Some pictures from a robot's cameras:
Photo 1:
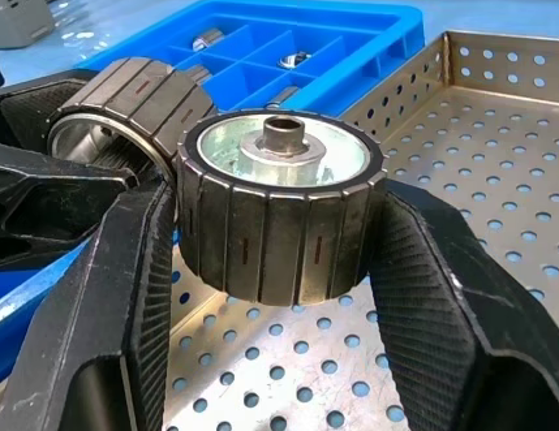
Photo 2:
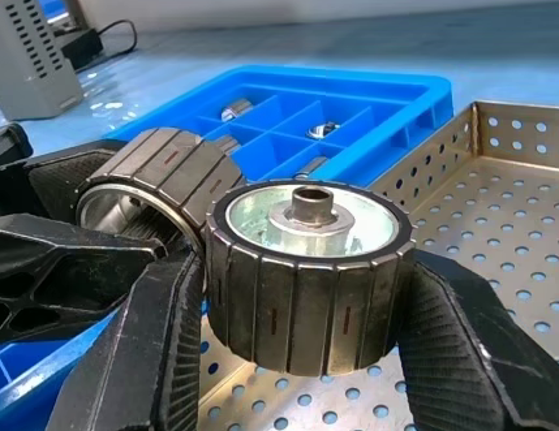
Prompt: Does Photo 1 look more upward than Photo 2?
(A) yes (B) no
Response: (B)

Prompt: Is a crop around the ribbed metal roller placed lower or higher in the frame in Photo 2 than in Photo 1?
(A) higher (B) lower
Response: (B)

